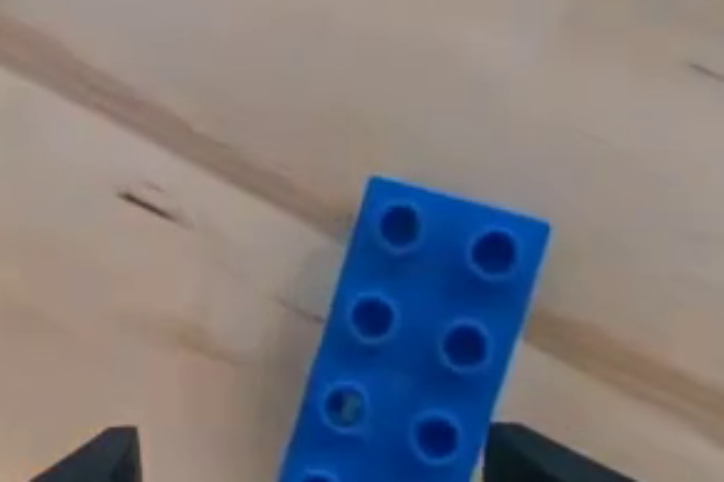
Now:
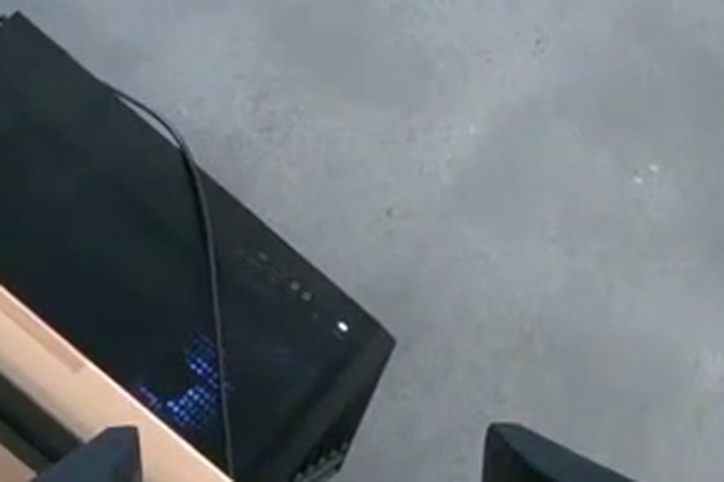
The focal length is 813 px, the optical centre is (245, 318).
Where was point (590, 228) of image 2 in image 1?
out of view
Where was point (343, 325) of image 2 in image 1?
out of view
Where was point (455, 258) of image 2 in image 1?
out of view
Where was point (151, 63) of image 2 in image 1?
out of view
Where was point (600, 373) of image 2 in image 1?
out of view
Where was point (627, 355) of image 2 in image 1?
out of view
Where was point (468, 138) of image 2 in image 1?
out of view
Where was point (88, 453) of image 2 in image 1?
on the gripper
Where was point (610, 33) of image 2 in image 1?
out of view
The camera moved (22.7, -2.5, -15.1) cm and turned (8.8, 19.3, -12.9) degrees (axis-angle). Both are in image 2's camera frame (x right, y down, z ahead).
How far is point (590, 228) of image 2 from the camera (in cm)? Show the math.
Match in image 1: out of view, so can't triangulate
Estimated depth ≈ 129.6 cm
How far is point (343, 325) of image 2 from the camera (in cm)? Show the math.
Match in image 1: out of view, so can't triangulate
Estimated depth ≈ 71.2 cm
